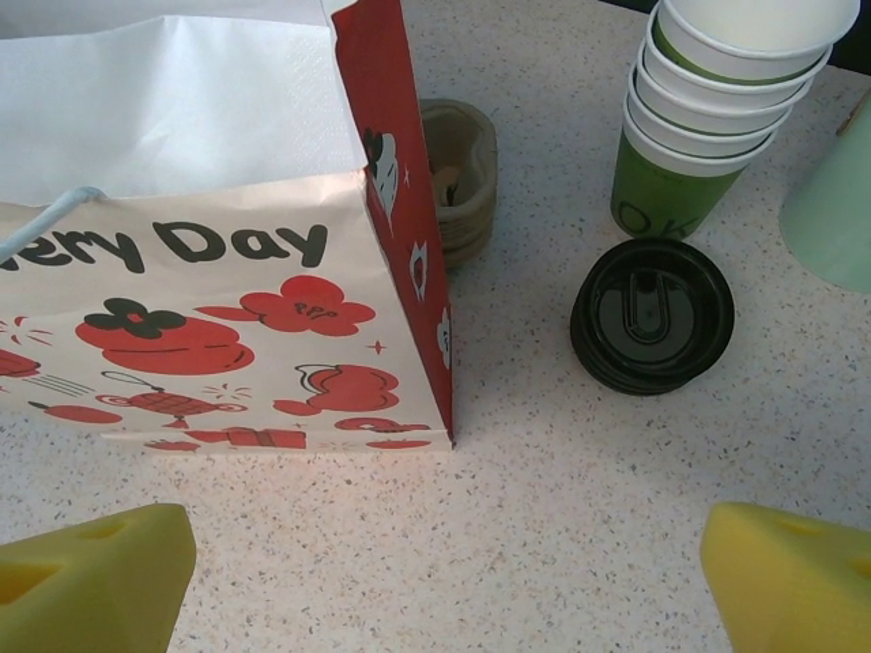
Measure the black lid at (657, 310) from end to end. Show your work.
Physical size ≈ 9.6 cm
Endpoints: (618, 389), (689, 246)
Size in the image = sqrt((689 - 618)^2 + (389 - 246)^2) = 160 px
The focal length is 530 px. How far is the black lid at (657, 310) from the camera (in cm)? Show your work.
Depth = focal length * physical size / size in the image = 530 * 9.6 / 160 = 31.8 cm
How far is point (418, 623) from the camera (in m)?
0.307
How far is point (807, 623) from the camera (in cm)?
6.8
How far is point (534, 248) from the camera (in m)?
0.410
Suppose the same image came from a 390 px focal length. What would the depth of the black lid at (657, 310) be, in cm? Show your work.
Depth = focal length * physical size / size in the image = 390 * 9.6 / 160 = 23.4 cm
